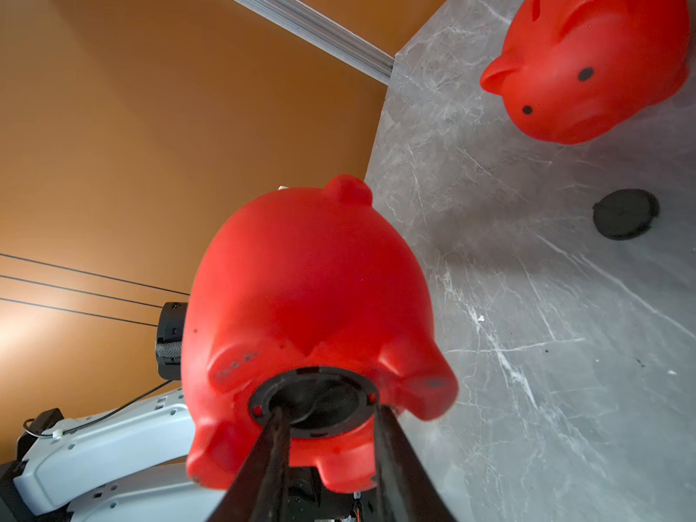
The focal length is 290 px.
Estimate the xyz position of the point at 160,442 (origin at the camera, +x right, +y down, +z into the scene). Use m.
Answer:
(-0.189, 0.169, 0.286)

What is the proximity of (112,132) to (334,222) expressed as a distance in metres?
0.663

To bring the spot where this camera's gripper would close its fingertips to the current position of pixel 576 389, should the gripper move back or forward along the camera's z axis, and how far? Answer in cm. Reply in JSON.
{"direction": "forward", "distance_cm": 13.0}

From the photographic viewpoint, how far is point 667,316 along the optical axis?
0.632 feet

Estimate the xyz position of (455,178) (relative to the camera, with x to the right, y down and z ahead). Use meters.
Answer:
(0.142, -0.104, 0.399)

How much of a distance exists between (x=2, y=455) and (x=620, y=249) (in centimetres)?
96.3

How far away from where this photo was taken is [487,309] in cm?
30.7

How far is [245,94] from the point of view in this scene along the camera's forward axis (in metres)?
0.623

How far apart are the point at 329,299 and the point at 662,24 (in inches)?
9.76

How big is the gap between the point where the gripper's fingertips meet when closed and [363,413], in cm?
1.0

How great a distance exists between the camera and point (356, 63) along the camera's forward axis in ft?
2.348

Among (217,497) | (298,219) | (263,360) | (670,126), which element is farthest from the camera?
(217,497)

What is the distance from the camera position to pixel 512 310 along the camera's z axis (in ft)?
0.929

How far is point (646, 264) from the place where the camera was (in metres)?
0.207

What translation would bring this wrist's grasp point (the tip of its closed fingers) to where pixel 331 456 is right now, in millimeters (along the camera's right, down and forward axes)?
(-2, 22, 19)

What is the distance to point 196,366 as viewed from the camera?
0.299 feet

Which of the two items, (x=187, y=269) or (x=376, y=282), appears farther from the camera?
(x=187, y=269)

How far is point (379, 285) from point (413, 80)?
1.970 ft

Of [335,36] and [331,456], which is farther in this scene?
[335,36]

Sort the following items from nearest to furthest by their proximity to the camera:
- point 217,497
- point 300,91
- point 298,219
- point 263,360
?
point 263,360, point 298,219, point 217,497, point 300,91

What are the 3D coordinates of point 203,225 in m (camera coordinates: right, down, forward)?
(-0.312, -0.071, 0.612)

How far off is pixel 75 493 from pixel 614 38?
54.0 centimetres

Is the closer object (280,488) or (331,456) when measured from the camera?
(280,488)

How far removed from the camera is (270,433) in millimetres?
79

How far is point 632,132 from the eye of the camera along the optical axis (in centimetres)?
23.1

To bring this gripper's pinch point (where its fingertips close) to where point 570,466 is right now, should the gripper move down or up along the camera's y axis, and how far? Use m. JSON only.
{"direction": "down", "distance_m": 0.086}

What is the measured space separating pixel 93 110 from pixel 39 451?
0.537 m
